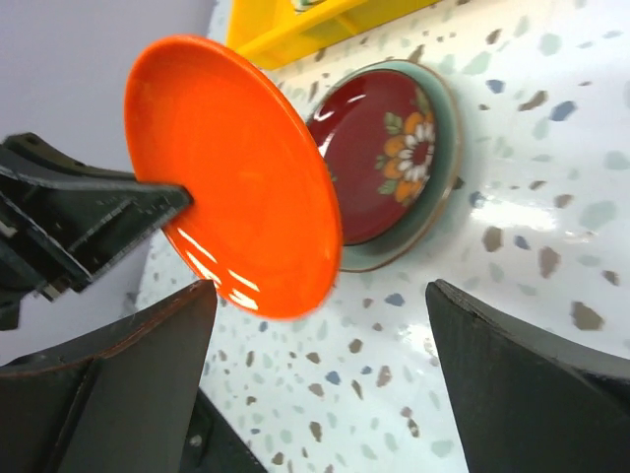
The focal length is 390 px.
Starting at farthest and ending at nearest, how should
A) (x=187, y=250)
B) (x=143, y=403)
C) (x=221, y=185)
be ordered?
(x=187, y=250)
(x=221, y=185)
(x=143, y=403)

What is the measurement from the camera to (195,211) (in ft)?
0.820

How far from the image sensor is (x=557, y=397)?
6.6cm

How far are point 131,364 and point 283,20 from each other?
1.767 feet

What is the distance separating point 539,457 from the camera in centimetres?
7.4

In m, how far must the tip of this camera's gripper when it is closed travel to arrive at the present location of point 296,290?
0.065

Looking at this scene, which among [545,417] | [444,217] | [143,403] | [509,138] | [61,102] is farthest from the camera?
[61,102]

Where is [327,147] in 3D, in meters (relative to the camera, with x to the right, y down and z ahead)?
(0.004, -0.094, 0.384)

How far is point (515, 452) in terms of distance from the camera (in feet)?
0.267

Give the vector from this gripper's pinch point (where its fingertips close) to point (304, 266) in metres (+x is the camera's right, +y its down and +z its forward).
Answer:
(-0.008, -0.005, 0.057)

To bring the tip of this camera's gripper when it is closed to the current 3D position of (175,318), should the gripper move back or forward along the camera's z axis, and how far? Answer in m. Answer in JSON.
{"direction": "back", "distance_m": 0.039}

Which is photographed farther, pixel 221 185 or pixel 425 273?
pixel 425 273

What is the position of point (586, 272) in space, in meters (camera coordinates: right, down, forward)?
(0.166, 0.019, 0.241)

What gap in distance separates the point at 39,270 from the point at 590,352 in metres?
0.266

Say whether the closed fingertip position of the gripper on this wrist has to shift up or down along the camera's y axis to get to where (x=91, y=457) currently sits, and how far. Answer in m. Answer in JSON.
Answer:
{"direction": "down", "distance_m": 0.023}

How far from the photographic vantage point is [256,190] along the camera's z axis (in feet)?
0.714

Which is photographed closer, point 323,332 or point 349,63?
point 323,332

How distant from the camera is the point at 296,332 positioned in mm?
417

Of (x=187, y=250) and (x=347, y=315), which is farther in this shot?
(x=347, y=315)

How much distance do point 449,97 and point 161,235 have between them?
0.568m

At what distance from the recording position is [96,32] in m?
0.614

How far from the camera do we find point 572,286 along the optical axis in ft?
0.804

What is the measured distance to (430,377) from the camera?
304mm

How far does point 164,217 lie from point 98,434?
0.609 ft

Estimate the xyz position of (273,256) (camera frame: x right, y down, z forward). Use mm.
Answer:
(-29, 8, 227)

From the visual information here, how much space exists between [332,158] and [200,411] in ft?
1.226
